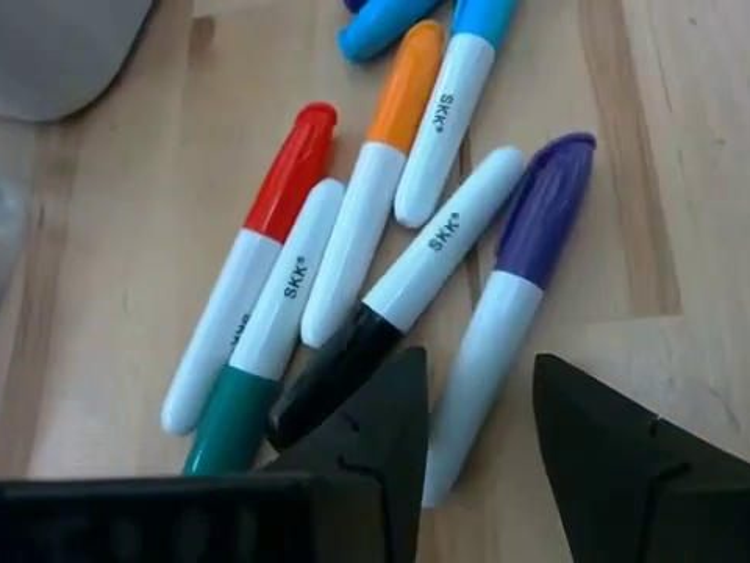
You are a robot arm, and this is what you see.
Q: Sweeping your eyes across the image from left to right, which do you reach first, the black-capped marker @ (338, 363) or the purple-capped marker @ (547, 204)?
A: the black-capped marker
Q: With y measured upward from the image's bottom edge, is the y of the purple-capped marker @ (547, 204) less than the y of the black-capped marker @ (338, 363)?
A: no
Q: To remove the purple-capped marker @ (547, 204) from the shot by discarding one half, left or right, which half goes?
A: right
